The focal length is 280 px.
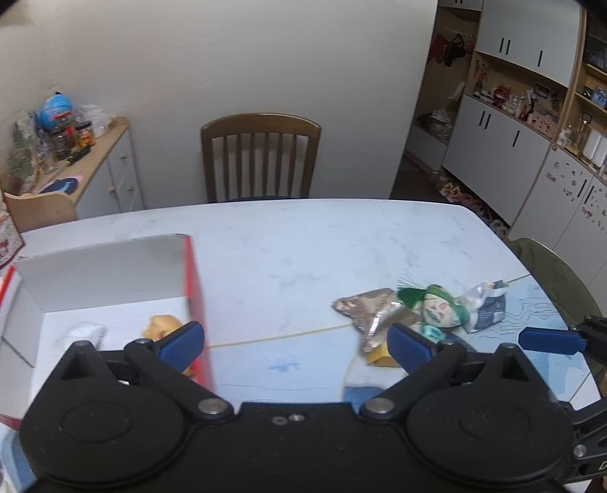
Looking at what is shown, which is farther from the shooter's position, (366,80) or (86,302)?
(366,80)

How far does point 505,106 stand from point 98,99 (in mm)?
2899

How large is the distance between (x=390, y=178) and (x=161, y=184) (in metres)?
1.16

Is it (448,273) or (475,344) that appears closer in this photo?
(475,344)

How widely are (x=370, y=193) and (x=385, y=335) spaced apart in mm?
1258

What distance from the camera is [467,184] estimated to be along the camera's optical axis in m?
2.20

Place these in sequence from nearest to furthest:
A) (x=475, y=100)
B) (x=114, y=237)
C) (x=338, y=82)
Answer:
(x=114, y=237)
(x=338, y=82)
(x=475, y=100)

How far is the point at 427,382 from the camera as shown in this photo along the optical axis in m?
0.07

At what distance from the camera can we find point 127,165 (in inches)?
34.60

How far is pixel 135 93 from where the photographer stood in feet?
2.61

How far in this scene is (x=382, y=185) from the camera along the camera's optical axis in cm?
145.5

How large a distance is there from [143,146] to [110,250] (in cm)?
89.6

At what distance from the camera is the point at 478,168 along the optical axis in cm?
202.1

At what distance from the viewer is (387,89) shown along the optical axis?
3.514ft

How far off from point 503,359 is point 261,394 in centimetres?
27.4

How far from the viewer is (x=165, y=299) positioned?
36.5 cm

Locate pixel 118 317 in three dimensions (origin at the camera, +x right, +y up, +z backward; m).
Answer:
(-0.249, -0.081, -0.331)

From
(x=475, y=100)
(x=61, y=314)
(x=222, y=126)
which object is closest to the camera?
(x=61, y=314)

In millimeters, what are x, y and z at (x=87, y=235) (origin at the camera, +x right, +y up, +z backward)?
(-408, 46, -438)

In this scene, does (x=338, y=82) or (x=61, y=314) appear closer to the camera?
(x=61, y=314)

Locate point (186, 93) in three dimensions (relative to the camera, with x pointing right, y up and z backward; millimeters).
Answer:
(-420, 625, -875)

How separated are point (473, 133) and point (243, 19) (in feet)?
7.12

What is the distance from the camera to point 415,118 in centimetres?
269.1
